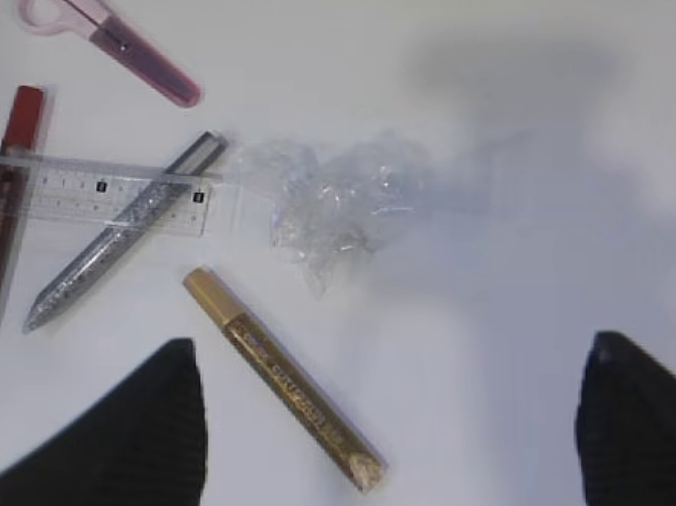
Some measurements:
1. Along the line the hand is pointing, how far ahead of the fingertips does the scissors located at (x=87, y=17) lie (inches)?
12.5
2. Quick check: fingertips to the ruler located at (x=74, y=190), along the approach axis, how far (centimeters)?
24.6
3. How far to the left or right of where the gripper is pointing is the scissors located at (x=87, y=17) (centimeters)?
15.6 left
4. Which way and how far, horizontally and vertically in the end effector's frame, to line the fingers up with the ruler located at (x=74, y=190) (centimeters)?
15.1 left / 7.7 down
